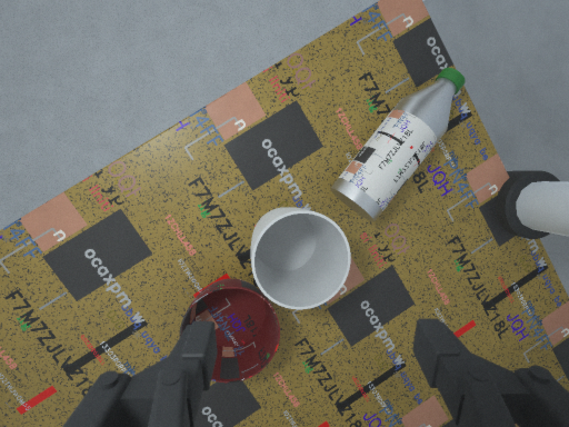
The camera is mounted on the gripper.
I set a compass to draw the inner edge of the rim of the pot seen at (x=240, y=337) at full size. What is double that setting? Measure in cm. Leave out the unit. 10.3
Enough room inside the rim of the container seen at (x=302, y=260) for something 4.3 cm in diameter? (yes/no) Yes.
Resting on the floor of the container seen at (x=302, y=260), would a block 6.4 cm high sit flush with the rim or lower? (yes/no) Yes.
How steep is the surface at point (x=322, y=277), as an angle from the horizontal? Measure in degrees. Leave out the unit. 87
